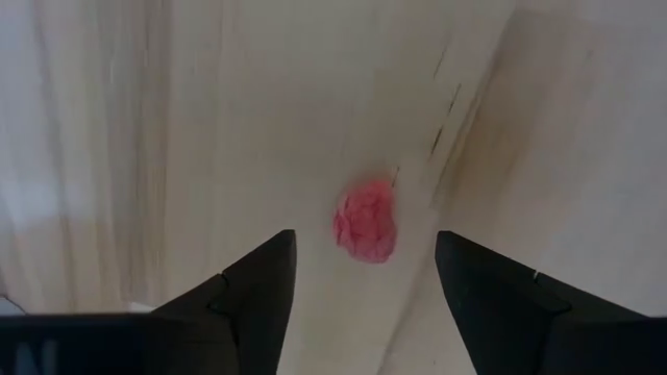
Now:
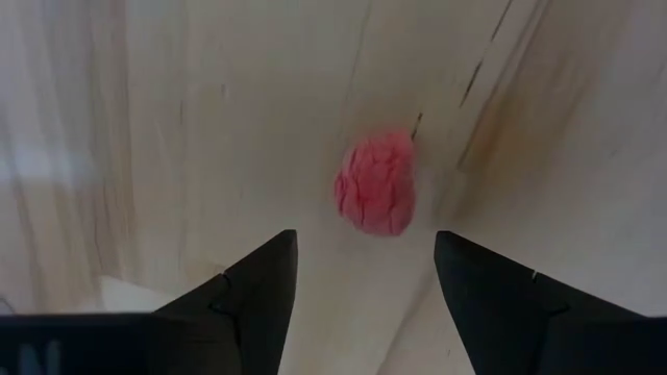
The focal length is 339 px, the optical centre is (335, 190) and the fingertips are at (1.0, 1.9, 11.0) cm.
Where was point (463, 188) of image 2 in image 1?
[435, 221]
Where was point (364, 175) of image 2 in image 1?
[355, 216]
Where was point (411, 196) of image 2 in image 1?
[392, 231]
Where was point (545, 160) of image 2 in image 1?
[497, 201]
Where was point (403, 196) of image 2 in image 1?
[386, 231]
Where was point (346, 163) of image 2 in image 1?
[341, 206]
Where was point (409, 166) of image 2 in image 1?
[390, 208]
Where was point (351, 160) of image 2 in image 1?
[345, 205]
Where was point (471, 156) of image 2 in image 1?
[440, 198]
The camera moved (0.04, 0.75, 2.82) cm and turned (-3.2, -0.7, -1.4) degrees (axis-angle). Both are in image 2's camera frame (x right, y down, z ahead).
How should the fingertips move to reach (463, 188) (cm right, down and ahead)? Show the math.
In image 1: (435, 221)
Lens distortion: small
Corrected for the turn = (435, 221) rotated by (3.2, 0.7, 1.4) degrees = (439, 205)
Shift in x = 439 - 463 = -24 px
Pixels from centre = 439 - 335 = 104 px
Depth = (focal length * move right - pixels from centre * move ahead) / shift = (339 * 0.04 - 104 * 2.82) / (-24) = (13.56 - 293.28) / (-24) = -279.72 / (-24) = 11.7 cm
Right of the camera = (x - centre x) * depth / focal length = (463 - 335) * 11.7 / 339 = 4.4 cm
Down from the camera = (y - centre y) * depth / focal length = (188 - 190) * 11.7 / 339 = -0.1 cm
Offset = (right, down, depth) - fingertips = (4.4, -0.1, 11.7) - (1.0, 1.9, 11.0) = (3.4, -2.0, 0.7) cm
If I closed now, would that point be between the fingertips? maybe
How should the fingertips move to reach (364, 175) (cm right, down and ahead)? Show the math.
In image 1: (355, 216)
Lens distortion: small
Corrected for the turn = (355, 216) rotated by (3.2, 0.7, 1.4) degrees = (359, 198)
Shift in y = 198 - 175 = 23 px
Pixels from centre = 198 - 190 = 8 px
Depth = (focal length * move down - pixels from centre * move ahead) / shift = (339 * 0.75 - 8 * 2.82) / 23 = (254.25 - 22.56) / 23 = 231.69 / 23 = 10.1 cm
Right of the camera = (x - centre x) * depth / focal length = (364 - 335) * 10.1 / 339 = 0.9 cm
Down from the camera = (y - centre y) * depth / focal length = (175 - 190) * 10.1 / 339 = -0.4 cm
Offset = (right, down, depth) - fingertips = (0.9, -0.4, 10.1) - (1.0, 1.9, 11.0) = (-0.1, -2.3, -0.9) cm
If I closed now, would that point be between the fingertips? no
